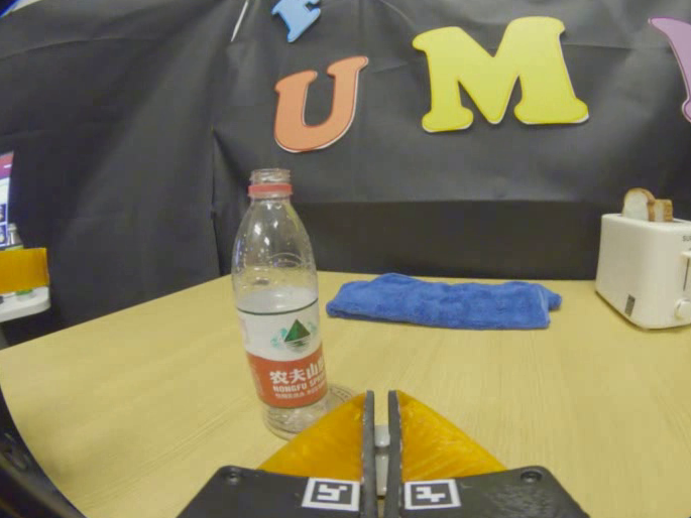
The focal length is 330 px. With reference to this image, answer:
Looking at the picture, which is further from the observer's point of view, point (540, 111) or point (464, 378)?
point (540, 111)

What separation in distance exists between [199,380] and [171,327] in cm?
20.2

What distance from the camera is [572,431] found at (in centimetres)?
18.2

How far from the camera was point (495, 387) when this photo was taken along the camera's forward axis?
0.912ft

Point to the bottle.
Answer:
(279, 303)

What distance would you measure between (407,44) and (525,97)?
345 millimetres

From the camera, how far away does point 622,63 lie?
13.31 inches

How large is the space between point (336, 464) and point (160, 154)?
1.03 m

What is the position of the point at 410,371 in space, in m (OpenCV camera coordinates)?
(0.068, 0.142, 0.333)

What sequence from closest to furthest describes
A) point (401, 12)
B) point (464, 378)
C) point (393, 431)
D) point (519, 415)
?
point (393, 431)
point (519, 415)
point (464, 378)
point (401, 12)

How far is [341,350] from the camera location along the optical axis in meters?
0.40

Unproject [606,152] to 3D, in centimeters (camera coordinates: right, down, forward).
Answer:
(48.1, -22.8, 42.8)

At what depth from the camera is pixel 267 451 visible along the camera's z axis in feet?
0.69

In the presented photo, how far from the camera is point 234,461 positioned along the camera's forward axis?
0.20m

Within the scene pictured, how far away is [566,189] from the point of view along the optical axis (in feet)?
1.64

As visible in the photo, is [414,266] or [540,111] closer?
[540,111]

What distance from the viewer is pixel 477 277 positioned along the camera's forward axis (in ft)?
2.14

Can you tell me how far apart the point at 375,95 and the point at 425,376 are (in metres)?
0.72
